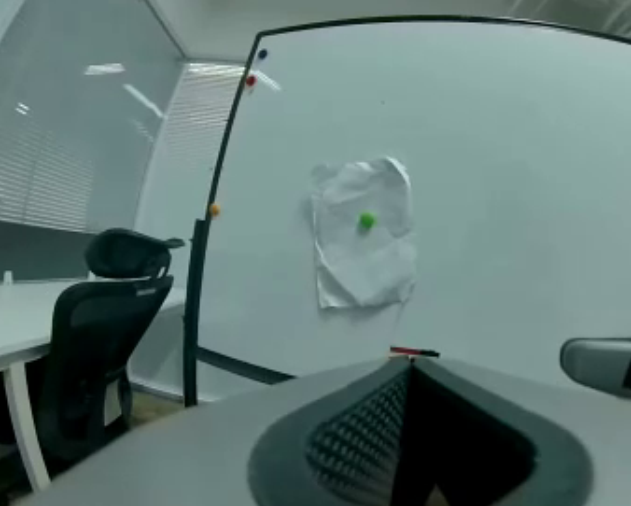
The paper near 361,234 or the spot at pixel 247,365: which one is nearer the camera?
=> paper near 361,234
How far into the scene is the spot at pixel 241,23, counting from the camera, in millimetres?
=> 1827
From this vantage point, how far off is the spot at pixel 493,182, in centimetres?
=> 45
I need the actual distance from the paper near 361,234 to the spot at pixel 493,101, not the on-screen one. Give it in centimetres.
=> 40
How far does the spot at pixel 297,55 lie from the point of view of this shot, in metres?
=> 0.66
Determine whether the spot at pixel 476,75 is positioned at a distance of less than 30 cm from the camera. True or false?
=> False.
